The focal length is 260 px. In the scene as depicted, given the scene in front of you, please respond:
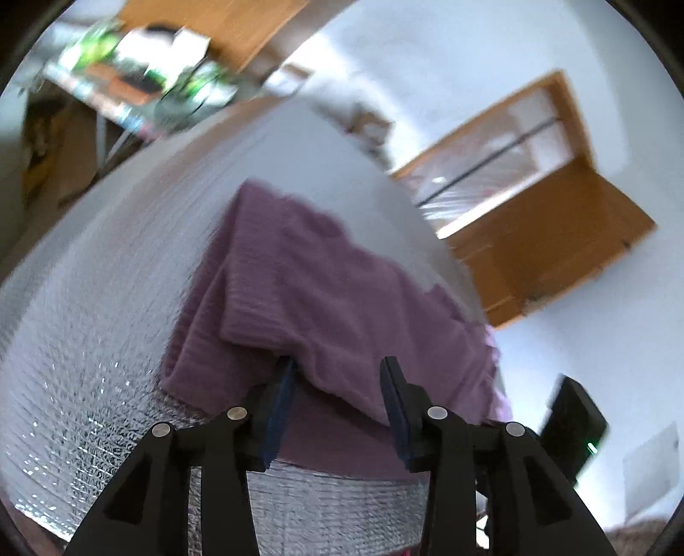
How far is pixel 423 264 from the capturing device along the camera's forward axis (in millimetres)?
491

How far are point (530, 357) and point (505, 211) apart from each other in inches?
44.48

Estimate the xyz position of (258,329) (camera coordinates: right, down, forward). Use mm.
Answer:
(-39, 18, 121)

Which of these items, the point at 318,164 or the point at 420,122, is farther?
the point at 420,122

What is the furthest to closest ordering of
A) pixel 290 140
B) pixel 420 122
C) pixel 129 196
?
pixel 420 122
pixel 290 140
pixel 129 196

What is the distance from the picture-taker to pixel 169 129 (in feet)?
1.078

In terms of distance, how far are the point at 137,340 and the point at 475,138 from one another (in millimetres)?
2056

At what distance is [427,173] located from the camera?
1.734 meters

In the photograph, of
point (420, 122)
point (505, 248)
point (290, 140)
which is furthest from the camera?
point (505, 248)

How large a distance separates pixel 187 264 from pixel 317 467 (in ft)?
0.500

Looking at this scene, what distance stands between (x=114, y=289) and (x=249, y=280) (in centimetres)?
8.0

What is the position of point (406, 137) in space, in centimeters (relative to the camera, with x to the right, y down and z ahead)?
(38.3, -90.2, 130.5)

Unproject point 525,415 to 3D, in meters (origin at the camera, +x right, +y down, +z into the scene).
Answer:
(1.045, 0.692, 1.100)

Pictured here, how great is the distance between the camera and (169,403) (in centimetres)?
10.2

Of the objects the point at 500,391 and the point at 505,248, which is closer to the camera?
the point at 500,391

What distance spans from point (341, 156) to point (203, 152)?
1.038 feet

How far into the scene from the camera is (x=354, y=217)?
355 mm

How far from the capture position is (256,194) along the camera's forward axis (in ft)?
0.603

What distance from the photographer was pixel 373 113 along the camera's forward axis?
115.8 cm

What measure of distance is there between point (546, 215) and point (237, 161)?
1.945 metres

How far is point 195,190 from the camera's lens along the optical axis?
0.570ft

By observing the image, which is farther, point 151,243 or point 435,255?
point 435,255

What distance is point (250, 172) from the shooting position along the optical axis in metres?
0.234
